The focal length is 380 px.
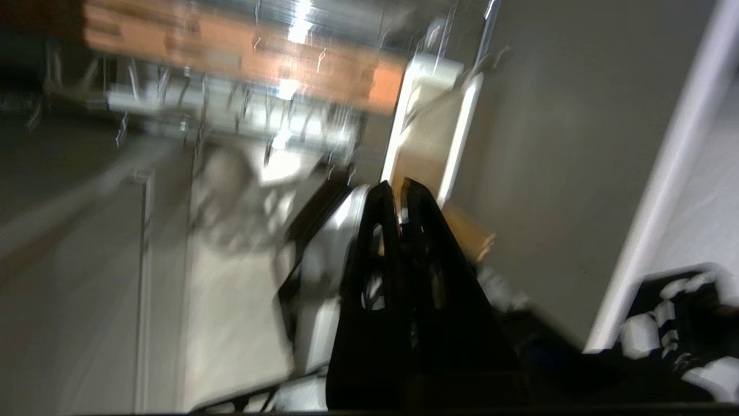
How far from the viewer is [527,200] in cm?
32.5

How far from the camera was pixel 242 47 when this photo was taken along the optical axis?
1.114 feet

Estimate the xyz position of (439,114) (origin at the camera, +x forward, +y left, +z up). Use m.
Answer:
(0.409, -0.078, 0.109)

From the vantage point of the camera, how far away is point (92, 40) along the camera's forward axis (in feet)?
1.028

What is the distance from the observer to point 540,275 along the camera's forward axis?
11.80 inches

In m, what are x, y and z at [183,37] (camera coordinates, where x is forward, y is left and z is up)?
(0.327, 0.162, 0.155)

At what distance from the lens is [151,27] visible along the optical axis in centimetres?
31.8

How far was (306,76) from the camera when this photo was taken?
0.361 metres

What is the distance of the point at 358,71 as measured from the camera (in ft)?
1.212

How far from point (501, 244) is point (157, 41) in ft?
1.172

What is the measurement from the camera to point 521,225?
328 mm

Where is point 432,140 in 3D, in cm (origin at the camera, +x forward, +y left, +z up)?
(41.3, -7.1, 8.1)

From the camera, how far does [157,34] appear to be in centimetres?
32.1
